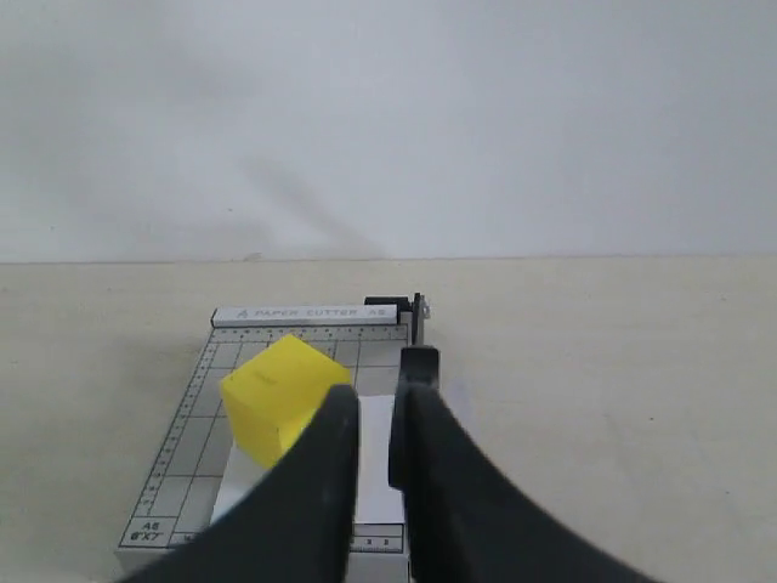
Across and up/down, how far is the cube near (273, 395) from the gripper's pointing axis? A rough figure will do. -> 7 centimetres to the left, then 13 centimetres down
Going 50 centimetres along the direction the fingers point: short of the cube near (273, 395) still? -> no
